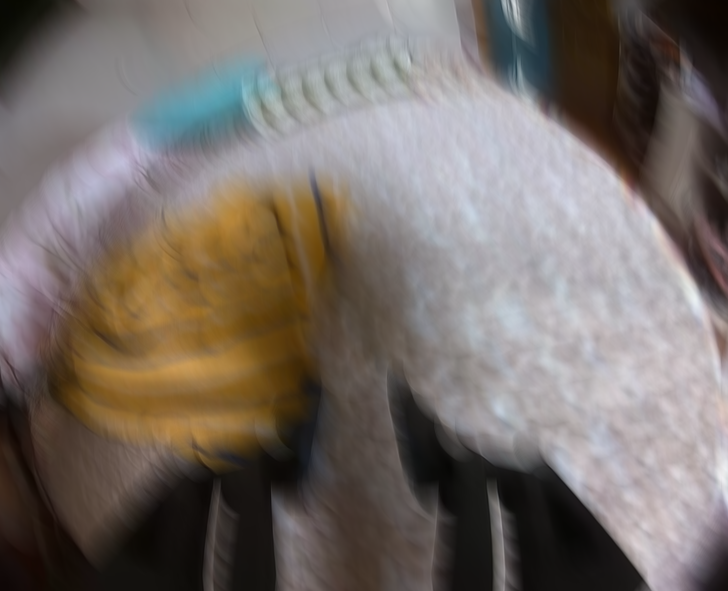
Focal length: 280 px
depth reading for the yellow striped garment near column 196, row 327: 14.6 centimetres.
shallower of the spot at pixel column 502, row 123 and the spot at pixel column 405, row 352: The spot at pixel column 405, row 352.
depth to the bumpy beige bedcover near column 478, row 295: 16.0 centimetres.
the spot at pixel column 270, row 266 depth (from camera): 17.0 centimetres.
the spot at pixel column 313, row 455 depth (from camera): 7.7 centimetres.
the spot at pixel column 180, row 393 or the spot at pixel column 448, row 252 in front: The spot at pixel column 180, row 393.
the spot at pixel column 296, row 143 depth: 39.2 centimetres.
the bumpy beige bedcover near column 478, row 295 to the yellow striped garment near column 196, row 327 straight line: 17.2 centimetres.
